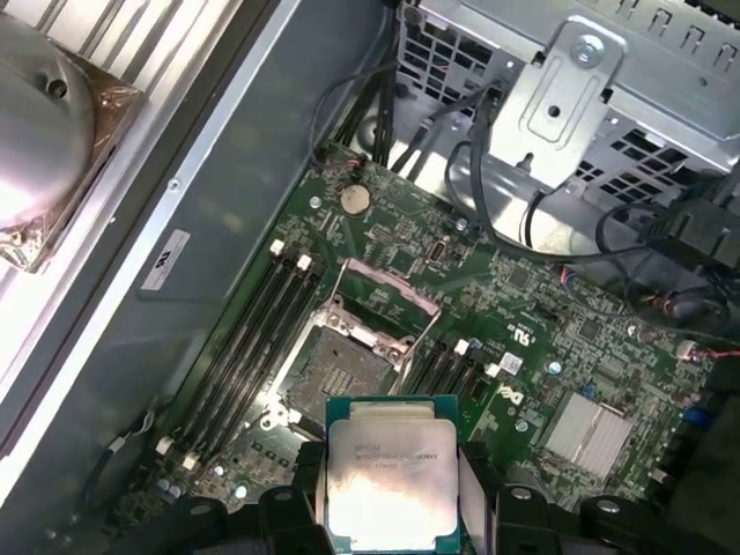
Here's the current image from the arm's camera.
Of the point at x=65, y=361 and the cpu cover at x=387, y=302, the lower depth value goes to the point at x=65, y=361.
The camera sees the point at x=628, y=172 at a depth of 28.2 centimeters.
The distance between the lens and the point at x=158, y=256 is 19.6 centimeters.
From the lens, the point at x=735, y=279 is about 24.4 centimeters away.
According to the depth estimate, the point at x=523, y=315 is 30.9 centimeters from the camera.
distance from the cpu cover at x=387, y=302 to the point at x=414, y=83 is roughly 15.3 centimeters
